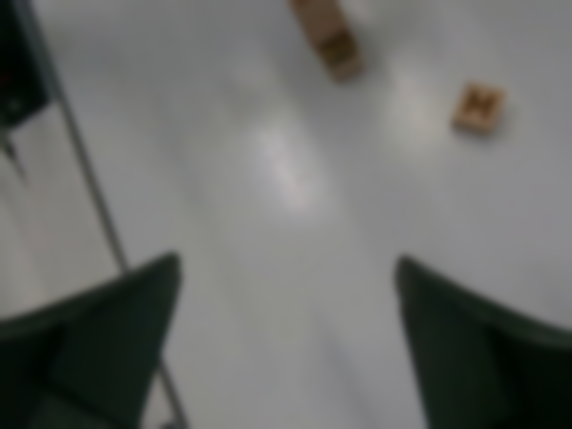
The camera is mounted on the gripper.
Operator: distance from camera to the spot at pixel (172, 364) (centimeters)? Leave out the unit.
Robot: 40.9
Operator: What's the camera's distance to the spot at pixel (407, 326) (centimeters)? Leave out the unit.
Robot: 13.0
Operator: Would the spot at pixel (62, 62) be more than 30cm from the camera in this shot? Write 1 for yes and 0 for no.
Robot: 1
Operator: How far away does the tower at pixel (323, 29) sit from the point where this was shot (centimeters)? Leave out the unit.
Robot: 28.4
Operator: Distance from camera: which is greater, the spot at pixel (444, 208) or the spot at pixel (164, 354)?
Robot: spot at pixel (164, 354)
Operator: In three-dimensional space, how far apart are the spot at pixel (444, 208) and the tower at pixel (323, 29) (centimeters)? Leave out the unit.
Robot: 17.3
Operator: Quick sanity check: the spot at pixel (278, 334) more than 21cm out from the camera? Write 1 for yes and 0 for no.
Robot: 1
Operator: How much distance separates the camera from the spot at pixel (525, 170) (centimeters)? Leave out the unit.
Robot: 28.7
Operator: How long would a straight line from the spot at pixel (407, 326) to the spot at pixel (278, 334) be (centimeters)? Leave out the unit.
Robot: 25.1
